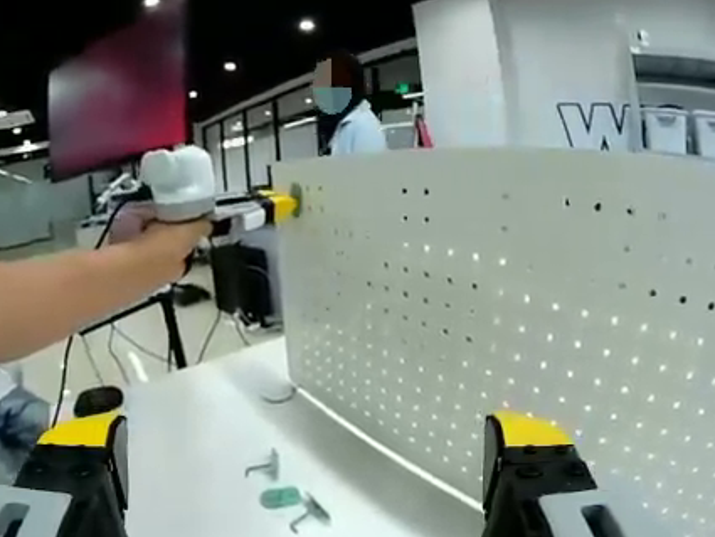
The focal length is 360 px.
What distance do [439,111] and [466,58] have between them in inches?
19.56

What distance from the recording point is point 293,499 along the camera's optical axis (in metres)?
0.34

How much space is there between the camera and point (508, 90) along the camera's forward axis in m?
2.20

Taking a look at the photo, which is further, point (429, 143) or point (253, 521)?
point (429, 143)

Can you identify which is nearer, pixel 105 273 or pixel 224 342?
pixel 105 273

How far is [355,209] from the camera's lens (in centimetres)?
38.4

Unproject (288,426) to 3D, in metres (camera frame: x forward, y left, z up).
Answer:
(0.482, 0.095, -0.235)

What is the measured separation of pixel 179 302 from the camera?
310.8cm

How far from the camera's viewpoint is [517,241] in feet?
0.85

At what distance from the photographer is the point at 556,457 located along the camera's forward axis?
0.07 m

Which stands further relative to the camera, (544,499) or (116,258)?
(116,258)

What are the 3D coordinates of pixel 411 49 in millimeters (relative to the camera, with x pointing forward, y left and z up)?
(3237, -650, 2293)

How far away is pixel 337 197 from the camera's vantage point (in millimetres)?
401

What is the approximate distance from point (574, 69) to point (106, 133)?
2.74m

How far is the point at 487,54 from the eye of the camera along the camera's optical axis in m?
2.12

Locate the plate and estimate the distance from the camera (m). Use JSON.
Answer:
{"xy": [569, 312], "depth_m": 0.236}

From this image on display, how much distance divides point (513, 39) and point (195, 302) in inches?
142.44

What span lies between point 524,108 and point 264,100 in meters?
3.98
